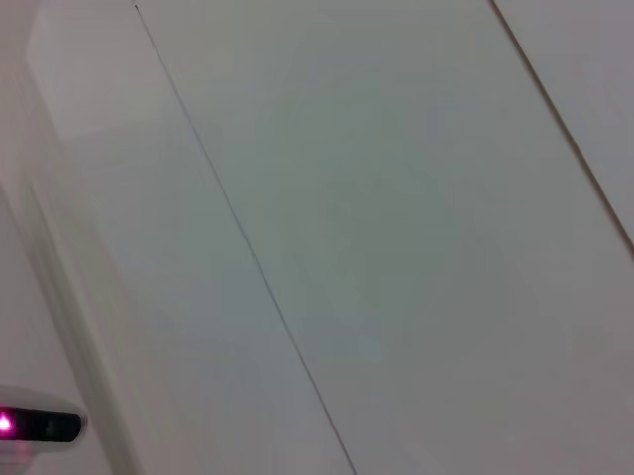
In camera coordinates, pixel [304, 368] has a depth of 59.8 cm.
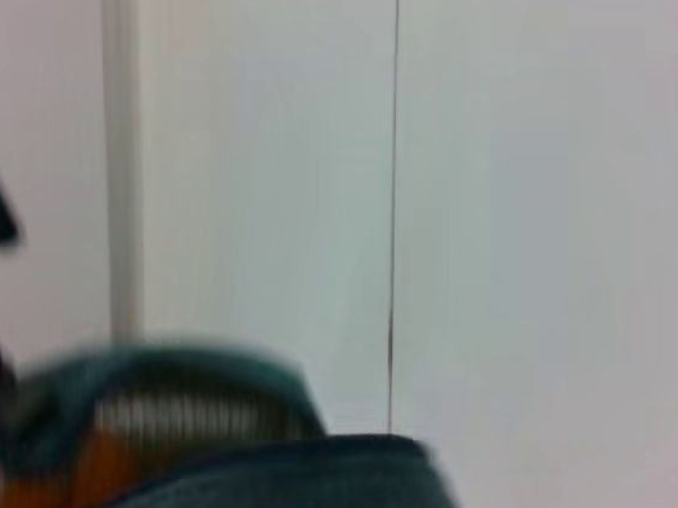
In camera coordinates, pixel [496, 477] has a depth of 49.7 cm.
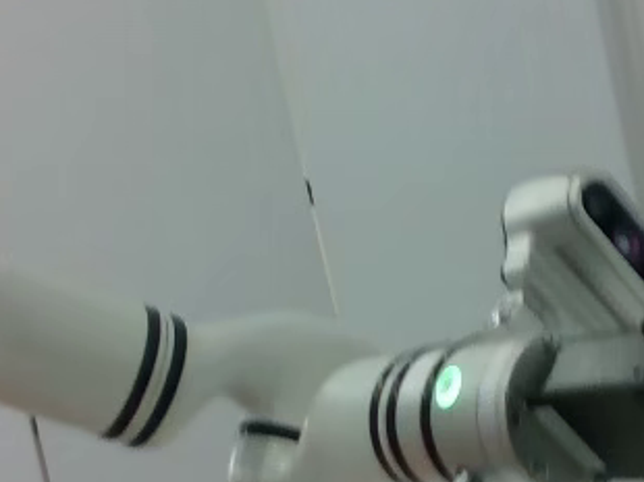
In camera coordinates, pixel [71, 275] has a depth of 159.7 cm.
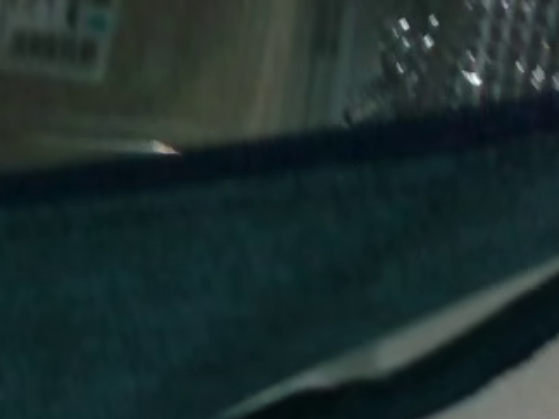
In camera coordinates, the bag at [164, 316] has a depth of 14.9 cm.
